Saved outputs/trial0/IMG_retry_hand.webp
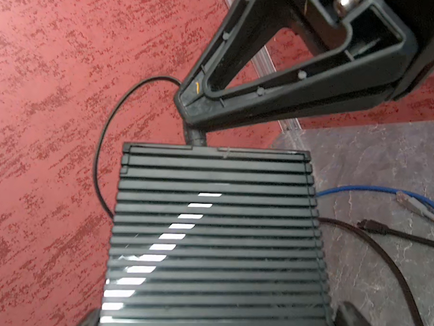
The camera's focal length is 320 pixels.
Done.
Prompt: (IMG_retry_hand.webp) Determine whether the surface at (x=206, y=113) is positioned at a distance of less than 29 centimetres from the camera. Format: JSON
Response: {"answer": true}

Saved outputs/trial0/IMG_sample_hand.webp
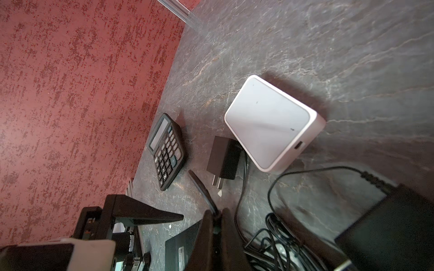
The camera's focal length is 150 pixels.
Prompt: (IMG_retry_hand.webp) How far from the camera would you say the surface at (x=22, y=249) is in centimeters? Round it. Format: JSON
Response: {"answer_cm": 50}

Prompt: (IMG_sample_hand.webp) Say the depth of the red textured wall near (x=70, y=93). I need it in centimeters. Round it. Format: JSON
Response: {"answer_cm": 53}

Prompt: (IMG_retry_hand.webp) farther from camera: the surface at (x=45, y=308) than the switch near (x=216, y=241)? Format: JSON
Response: {"answer": true}

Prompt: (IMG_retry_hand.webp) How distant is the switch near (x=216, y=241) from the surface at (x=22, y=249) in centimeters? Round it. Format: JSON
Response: {"answer_cm": 51}

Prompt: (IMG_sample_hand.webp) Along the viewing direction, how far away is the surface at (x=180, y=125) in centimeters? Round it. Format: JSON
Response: {"answer_cm": 40}

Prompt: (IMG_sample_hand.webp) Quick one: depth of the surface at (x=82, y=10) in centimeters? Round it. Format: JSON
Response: {"answer_cm": 51}

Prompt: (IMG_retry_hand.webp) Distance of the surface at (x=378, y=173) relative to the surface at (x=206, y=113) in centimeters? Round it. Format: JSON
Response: {"answer_cm": 45}

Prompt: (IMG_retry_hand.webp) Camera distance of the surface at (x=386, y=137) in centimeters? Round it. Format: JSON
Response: {"answer_cm": 56}

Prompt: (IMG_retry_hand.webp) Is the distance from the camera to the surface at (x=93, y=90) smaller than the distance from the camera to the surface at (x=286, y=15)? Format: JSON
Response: {"answer": false}

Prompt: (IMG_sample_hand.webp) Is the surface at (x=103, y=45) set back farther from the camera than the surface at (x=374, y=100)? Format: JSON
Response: {"answer": true}

